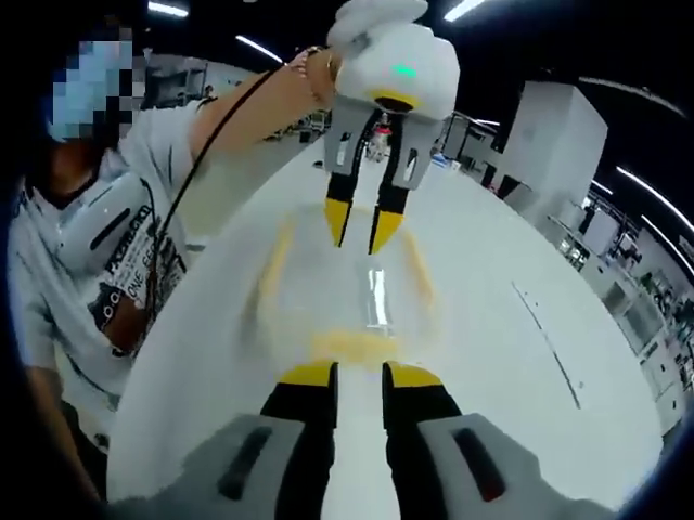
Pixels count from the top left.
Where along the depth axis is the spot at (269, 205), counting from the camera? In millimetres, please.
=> 427 mm
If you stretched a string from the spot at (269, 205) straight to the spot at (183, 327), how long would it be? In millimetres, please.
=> 309 mm
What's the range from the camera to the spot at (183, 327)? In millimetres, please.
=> 179 mm
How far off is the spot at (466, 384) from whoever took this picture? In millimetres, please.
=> 204 mm
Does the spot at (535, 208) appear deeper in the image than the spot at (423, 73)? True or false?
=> True
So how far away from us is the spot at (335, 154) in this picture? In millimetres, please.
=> 162 mm
